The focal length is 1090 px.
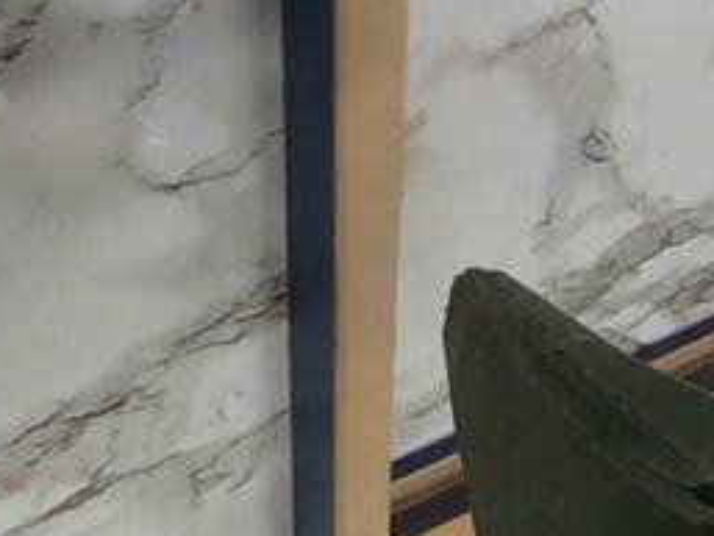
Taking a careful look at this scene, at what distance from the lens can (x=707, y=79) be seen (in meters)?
0.279

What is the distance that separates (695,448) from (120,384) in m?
0.152

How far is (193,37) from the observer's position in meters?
0.190

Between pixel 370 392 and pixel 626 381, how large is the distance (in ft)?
0.438

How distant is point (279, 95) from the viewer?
0.681ft

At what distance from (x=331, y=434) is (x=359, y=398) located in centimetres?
1.1

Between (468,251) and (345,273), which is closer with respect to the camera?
(345,273)

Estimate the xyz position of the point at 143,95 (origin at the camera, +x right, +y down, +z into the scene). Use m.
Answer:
(-0.038, -0.031, 0.190)

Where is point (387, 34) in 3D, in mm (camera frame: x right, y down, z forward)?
(5, -41, 190)

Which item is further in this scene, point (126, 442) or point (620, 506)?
point (126, 442)

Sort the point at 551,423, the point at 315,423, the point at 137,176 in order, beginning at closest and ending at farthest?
the point at 551,423
the point at 137,176
the point at 315,423

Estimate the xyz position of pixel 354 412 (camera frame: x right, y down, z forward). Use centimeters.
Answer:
(-0.1, 3.0, 23.6)

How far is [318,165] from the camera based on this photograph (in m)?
0.205

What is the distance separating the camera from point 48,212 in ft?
0.629

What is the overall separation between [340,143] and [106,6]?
0.158 feet

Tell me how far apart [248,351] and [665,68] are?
122 mm

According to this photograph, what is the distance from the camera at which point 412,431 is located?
0.932ft

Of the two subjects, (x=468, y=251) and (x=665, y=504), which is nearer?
(x=665, y=504)

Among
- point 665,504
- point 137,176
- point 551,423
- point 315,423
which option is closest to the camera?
point 665,504

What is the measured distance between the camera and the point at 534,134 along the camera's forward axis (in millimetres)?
254

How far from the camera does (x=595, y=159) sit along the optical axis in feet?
0.887

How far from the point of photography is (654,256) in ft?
1.003

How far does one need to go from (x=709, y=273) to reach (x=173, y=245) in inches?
7.00
